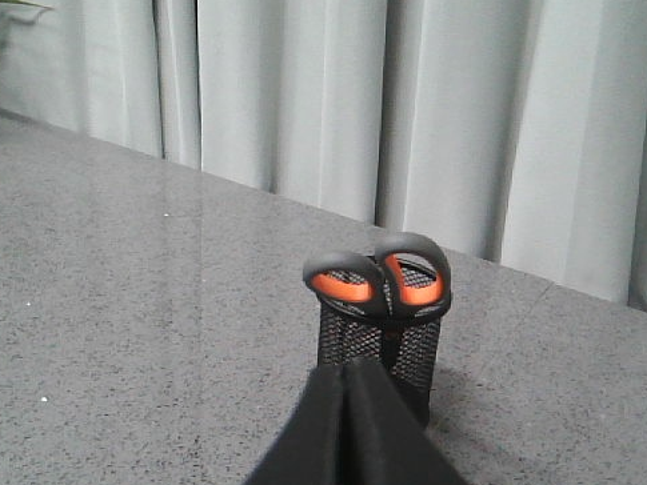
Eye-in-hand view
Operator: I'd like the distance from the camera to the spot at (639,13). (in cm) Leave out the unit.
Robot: 54.7
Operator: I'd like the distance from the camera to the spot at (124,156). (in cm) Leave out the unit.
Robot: 91.8
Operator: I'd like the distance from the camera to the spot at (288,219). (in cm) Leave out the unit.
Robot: 75.1
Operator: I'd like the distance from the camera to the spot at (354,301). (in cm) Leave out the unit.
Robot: 36.2
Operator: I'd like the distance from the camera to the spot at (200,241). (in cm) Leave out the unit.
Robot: 68.0
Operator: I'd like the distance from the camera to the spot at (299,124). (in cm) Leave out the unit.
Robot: 80.4
